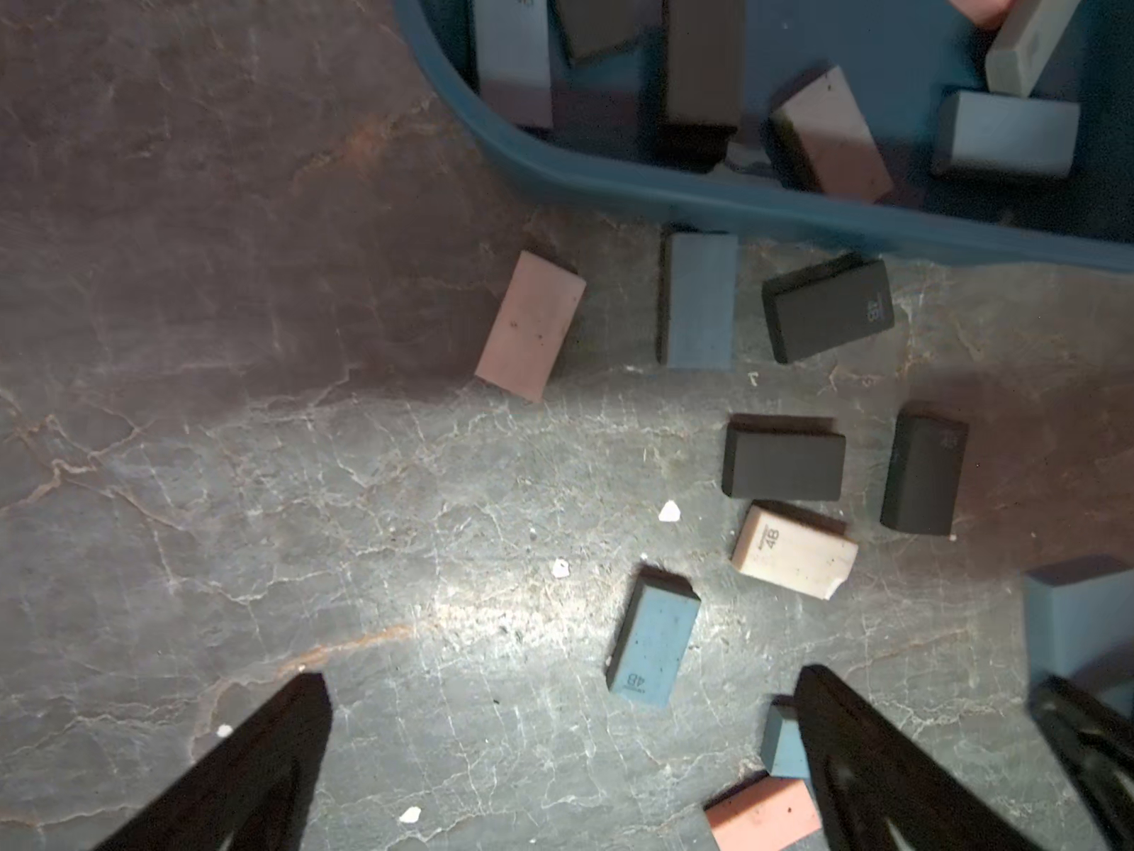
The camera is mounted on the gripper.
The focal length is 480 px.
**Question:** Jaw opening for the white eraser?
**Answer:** 2.5 cm.

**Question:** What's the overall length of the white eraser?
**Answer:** 4.7 cm.

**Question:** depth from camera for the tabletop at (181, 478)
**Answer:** 17.3 cm.

